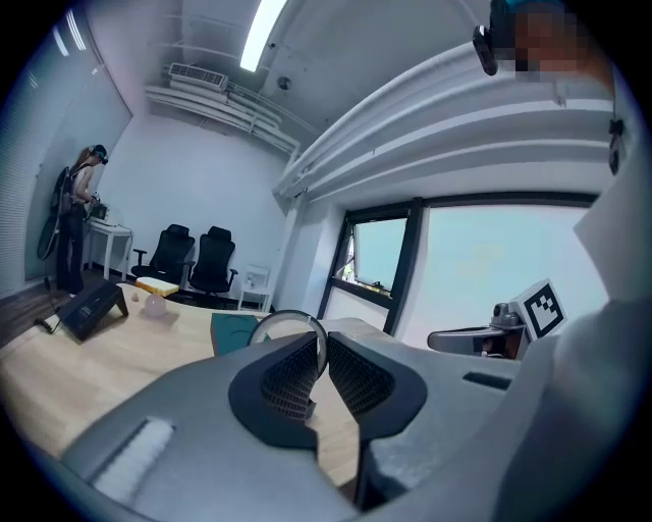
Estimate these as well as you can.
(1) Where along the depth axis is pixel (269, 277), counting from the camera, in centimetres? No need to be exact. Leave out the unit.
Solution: 241
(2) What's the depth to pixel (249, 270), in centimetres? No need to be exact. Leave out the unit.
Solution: 234
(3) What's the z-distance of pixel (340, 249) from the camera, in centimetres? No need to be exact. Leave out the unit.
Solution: 192
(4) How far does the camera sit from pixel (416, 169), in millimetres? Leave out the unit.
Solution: 945
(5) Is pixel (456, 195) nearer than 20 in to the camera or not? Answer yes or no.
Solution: no
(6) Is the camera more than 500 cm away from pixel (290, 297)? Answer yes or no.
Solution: no
